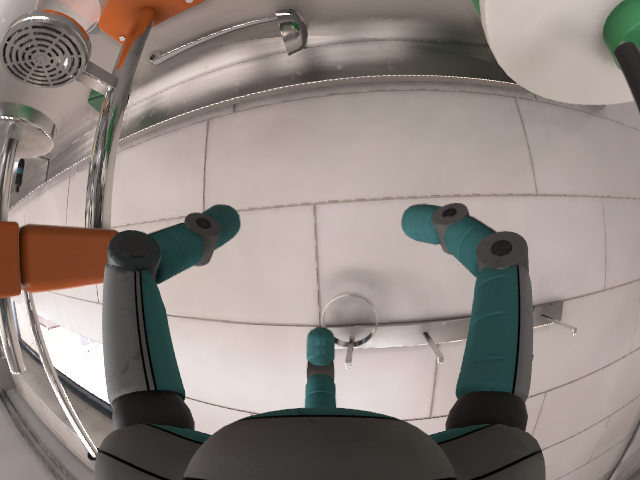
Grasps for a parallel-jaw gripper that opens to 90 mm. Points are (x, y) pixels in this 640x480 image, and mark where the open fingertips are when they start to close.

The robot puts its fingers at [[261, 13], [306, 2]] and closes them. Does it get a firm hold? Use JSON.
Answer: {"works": false, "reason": "misses"}

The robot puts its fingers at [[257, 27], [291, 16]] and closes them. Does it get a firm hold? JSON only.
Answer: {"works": false, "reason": "slips"}

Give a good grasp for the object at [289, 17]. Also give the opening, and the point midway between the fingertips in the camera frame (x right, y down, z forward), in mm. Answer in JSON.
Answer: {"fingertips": [[278, 34], [312, 26]], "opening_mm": 56, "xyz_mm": [-38, -322, 308]}

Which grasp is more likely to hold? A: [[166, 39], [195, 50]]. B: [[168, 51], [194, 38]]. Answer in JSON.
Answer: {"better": "A", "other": "too_narrow"}

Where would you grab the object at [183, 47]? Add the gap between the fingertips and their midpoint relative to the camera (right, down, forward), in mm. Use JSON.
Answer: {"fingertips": [[195, 28], [208, 45]], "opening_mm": 53, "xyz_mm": [-212, -365, 335]}

